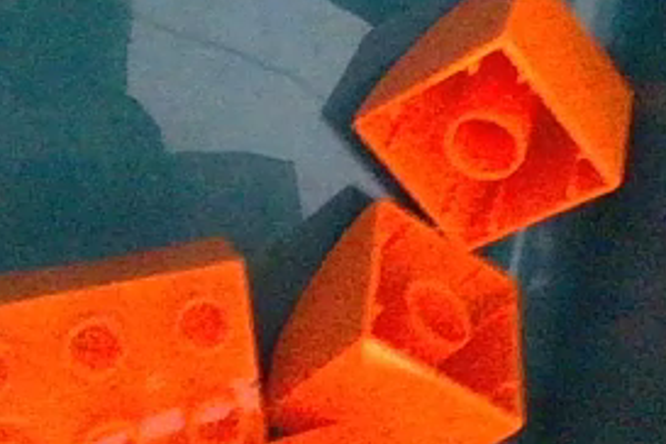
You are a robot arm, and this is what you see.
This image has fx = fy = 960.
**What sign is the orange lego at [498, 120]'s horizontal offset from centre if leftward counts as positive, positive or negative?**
negative

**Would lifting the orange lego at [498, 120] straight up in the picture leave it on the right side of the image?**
yes

